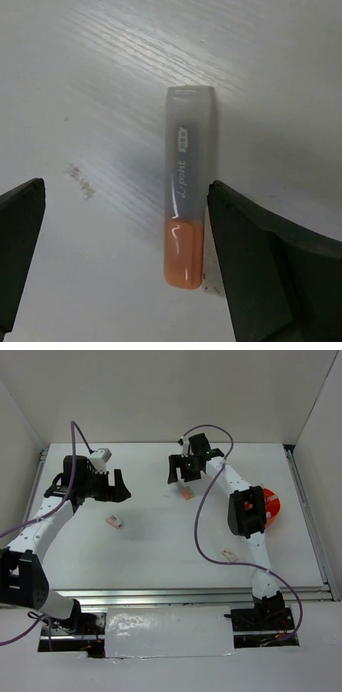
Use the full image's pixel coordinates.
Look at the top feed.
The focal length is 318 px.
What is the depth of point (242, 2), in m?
0.15
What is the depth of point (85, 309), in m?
0.24
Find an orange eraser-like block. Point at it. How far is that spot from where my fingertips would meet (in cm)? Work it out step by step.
Where the fingertips would meet: pixel (125, 187), depth ≈ 14.9 cm
Orange eraser-like block: pixel (186, 205), depth ≈ 17.7 cm
Ahead = object depth − fingertip depth = 17.7 − 14.9 = 2.8 cm
Right of the fingertips ≈ 3.3 cm
Down from the fingertips ≈ 1.4 cm
Distance = √(ahead² + right² + down²) = √(2.8² + 3.3² + 1.4²) = 4.5 cm
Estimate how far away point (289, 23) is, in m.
0.15
